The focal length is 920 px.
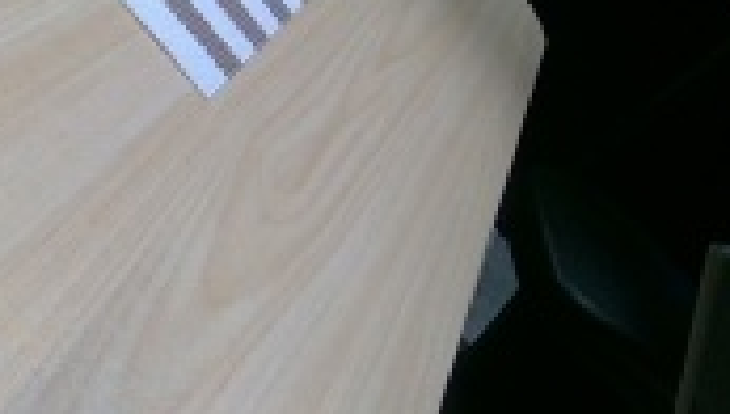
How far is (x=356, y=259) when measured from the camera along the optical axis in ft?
0.819

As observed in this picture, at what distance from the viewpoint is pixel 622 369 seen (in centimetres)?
38.6

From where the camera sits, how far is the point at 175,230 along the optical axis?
0.198 meters

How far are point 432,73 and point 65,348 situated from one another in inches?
8.84

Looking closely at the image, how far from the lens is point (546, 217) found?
1.276 feet

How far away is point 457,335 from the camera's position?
10.65 inches

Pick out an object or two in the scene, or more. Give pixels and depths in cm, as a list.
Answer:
- wooden table (40, 238): 16.6 cm

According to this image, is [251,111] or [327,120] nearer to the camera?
[251,111]

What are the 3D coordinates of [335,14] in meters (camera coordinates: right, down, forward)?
(-0.011, -0.065, 0.315)

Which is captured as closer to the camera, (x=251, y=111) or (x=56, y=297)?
(x=56, y=297)

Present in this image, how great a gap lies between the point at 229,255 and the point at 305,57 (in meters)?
0.096

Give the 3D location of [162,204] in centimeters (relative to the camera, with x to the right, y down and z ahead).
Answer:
(-4.5, -0.1, 19.8)

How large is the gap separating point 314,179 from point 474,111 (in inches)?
5.13

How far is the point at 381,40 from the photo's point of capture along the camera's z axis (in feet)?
1.102

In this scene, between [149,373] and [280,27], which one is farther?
[280,27]

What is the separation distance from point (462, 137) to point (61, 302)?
0.208m

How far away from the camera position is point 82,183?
0.600ft

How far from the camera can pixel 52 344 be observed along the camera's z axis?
6.18 inches
